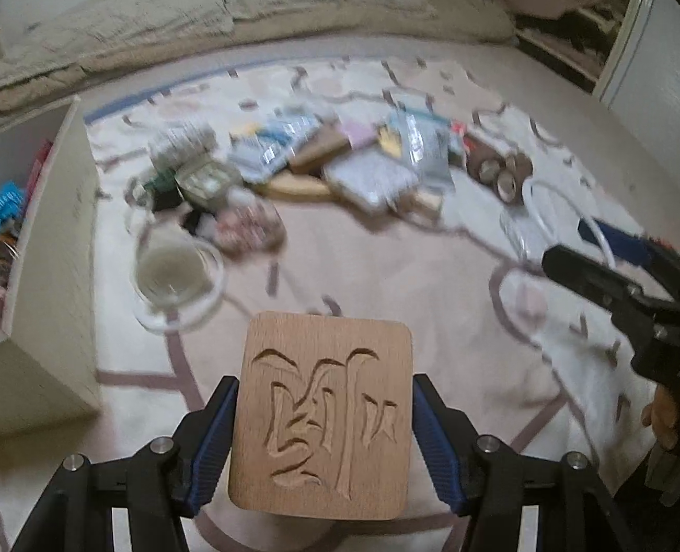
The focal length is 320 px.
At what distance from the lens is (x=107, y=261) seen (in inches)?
9.04

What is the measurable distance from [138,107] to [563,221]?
0.604 m

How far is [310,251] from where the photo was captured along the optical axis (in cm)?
25.1

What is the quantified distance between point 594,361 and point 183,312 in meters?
0.344

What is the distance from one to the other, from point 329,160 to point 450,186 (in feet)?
0.433

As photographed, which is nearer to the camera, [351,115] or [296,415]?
[296,415]

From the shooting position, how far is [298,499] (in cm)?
8.4

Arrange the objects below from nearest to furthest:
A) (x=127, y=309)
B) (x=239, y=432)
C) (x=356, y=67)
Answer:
(x=239, y=432) < (x=127, y=309) < (x=356, y=67)

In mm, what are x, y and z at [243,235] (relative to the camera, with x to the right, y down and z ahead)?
(-72, -31, 234)

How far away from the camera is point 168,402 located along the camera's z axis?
0.559ft

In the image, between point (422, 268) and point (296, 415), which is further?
point (422, 268)

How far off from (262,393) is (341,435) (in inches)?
1.18

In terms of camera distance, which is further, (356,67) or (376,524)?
(356,67)

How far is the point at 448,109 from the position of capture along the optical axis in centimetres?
44.0

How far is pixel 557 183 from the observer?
37.1cm

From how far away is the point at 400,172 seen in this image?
280 millimetres

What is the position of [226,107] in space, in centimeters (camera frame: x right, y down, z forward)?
(-15.0, -23.3, 37.6)

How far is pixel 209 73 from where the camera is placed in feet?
1.476

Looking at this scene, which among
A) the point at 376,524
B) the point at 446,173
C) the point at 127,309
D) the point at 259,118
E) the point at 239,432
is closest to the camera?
the point at 239,432

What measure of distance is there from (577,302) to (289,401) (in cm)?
29.7

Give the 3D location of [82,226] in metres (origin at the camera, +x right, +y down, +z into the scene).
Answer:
(-0.225, -0.049, 0.214)

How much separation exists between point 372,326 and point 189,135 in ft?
0.971

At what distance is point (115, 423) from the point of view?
15.5cm
